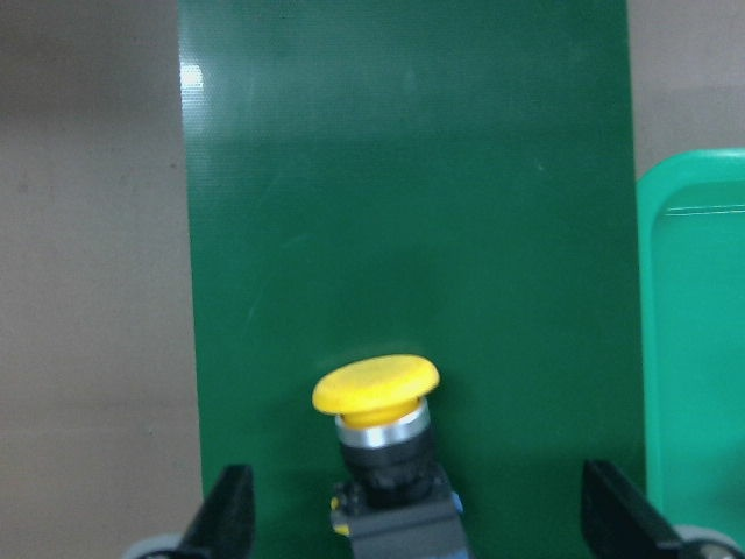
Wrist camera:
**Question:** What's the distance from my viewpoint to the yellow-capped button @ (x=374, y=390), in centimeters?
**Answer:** ~15.2 centimeters

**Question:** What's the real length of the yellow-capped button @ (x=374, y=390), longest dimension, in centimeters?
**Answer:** ~3.7 centimeters

